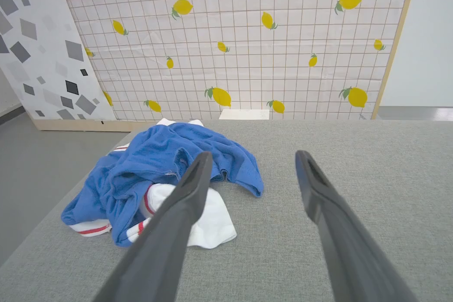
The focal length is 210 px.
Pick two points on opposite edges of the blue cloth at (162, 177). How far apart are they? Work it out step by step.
True size ≈ 23.7 cm
Opposite edges: (61, 216), (242, 147)
Size in the image = √((242 − 61)² + (216 − 147)²) = 194 px
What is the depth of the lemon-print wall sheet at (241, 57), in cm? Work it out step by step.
True size ≈ 123.6 cm
Opposite edges: (89, 57), (388, 57)
Size in the image = 388 − 89 = 299 px
Depth = focal length × true size ÷ size in the image = 210 × 123.6 ÷ 299 = 86.8 cm
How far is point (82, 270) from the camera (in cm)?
21.6
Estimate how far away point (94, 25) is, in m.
0.829
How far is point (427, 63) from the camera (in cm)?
94.6
